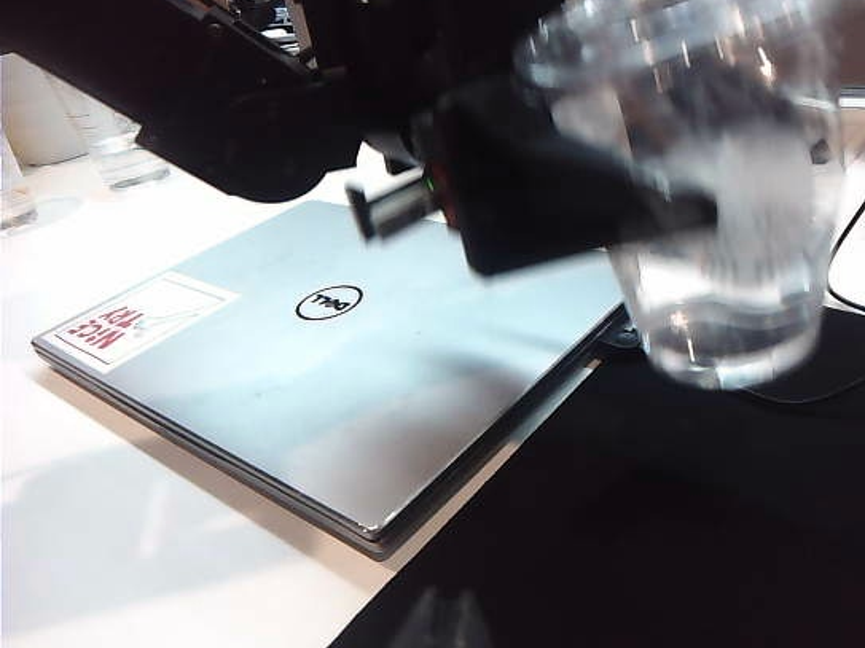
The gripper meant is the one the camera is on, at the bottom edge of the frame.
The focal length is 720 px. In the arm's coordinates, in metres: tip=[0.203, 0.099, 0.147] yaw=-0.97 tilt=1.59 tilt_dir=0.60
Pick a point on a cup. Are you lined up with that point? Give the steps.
Cup: at (695, 72)
Where the gripper would land, going straight down: below the picture
Offset right in the picture: about 0.057 m
Offset up in the picture: about 0.136 m
Picture right, in the arm's axes = (cos(yaw), sin(yaw)) = (cos(-0.97), sin(-0.97)) = (0.565, -0.825)
Picture up, in the arm's axes = (-sin(yaw), cos(yaw)) = (0.825, 0.565)
Move = offset right * picture right + offset up * picture up = 0.057 * (0.565, -0.825) + 0.136 * (0.825, 0.565) = (0.144, 0.030) m
Target = tip + move = (0.203, 0.099) + (0.144, 0.030) = (0.347, 0.129) m
Distance to move = sqrt(0.144^2 + 0.030^2) = 0.147 m
Lined up (within 0.02 m)? 0.147 >= 0.02, so no
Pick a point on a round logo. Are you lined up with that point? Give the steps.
Round logo: at (327, 303)
Where the gripper would land, going straight down: below the picture
Offset right in the picture: about -0.126 m
Offset up in the picture: about 0.318 m
Picture right, in the arm's axes = (cos(yaw), sin(yaw)) = (cos(-0.97), sin(-0.97)) = (0.565, -0.825)
Picture up, in the arm's axes = (-sin(yaw), cos(yaw)) = (0.825, 0.565)
Move = offset right * picture right + offset up * picture up = -0.126 * (0.565, -0.825) + 0.318 * (0.825, 0.565) = (0.191, 0.284) m
Target = tip + move = (0.203, 0.099) + (0.191, 0.284) = (0.394, 0.383) m
Distance to move = sqrt(0.191^2 + 0.284^2) = 0.342 m
Lined up (within 0.02 m)? 0.342 >= 0.02, so no
